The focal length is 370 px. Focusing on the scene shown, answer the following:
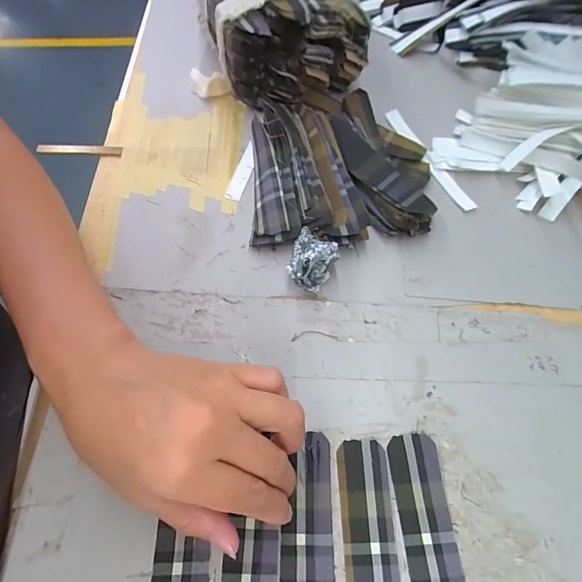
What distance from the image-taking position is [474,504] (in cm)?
23.6

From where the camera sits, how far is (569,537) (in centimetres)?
22.9

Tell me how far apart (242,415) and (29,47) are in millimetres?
1942

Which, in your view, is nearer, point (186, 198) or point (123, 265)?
point (123, 265)

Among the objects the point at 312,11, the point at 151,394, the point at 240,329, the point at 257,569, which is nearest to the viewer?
the point at 151,394

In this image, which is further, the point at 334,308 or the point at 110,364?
the point at 334,308

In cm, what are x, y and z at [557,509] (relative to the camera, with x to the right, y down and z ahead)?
(17.1, 14.0, 23.7)

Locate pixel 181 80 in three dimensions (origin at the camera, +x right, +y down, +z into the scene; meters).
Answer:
(-0.241, -0.463, 0.811)

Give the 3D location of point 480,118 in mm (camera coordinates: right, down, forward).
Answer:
(191, -174, 372)

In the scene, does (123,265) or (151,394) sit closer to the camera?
(151,394)

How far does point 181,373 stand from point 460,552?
0.656ft

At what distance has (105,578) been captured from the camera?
0.690 ft

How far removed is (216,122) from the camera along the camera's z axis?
38.0cm

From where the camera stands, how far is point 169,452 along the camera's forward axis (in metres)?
0.167

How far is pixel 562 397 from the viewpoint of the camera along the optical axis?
10.58 inches

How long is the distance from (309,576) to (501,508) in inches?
5.05

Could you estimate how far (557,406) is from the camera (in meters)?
0.266

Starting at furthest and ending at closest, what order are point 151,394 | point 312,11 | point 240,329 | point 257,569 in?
point 312,11
point 240,329
point 257,569
point 151,394

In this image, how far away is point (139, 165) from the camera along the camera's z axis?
13.96 inches

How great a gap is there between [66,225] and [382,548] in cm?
29.0

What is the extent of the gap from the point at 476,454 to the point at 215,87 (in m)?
0.415

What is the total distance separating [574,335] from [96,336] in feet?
1.120

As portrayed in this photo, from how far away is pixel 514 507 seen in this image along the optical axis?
237 millimetres
